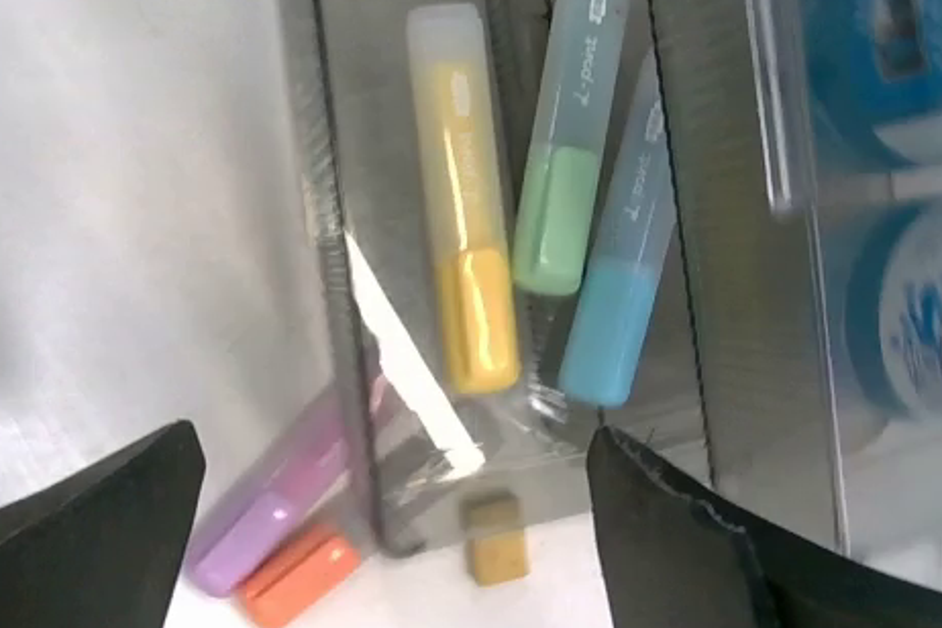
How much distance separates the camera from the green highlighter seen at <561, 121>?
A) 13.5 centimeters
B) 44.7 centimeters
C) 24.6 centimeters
C) 24.6 centimeters

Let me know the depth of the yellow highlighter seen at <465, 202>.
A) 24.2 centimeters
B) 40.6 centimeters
A) 24.2 centimeters

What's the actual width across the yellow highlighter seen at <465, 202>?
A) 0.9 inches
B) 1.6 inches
A) 0.9 inches

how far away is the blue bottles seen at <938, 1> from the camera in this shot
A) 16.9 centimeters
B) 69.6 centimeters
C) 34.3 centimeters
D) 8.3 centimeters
A) 16.9 centimeters

